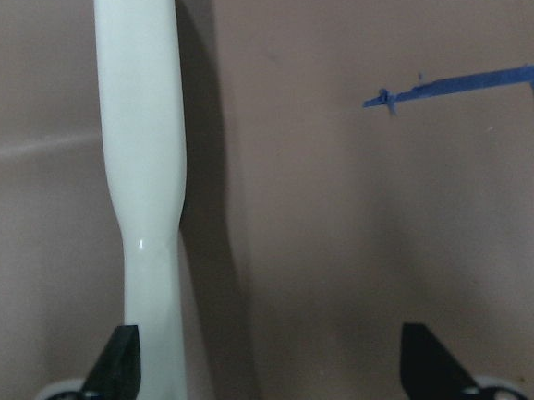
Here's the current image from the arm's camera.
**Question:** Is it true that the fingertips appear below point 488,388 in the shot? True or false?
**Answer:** false

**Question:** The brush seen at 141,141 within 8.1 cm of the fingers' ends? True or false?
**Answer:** false

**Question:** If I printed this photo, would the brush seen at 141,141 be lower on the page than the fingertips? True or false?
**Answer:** false

